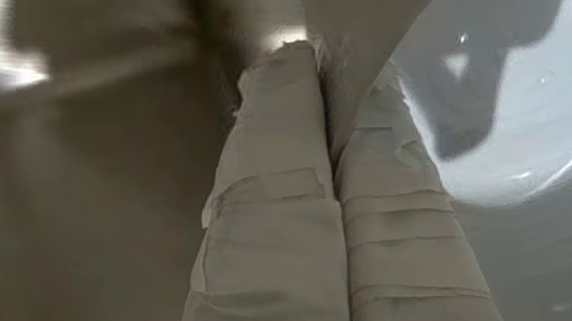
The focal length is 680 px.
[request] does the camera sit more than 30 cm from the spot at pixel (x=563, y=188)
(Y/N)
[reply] N
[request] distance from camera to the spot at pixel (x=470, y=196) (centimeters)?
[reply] ~19.4 cm
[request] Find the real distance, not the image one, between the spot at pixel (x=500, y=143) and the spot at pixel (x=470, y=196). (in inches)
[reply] ~0.7 in
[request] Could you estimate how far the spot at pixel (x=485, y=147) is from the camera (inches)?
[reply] ~7.4 in
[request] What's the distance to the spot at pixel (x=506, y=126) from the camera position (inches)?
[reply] ~7.4 in
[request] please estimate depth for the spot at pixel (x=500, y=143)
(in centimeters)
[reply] ~19.0 cm
